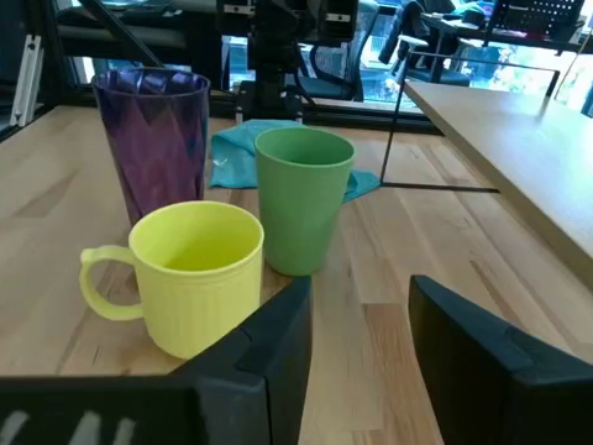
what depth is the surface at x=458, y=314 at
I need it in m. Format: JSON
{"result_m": 0.077}

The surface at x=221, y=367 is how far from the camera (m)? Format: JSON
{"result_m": 0.060}

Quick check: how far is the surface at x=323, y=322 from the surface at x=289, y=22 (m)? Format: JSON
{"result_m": 0.381}

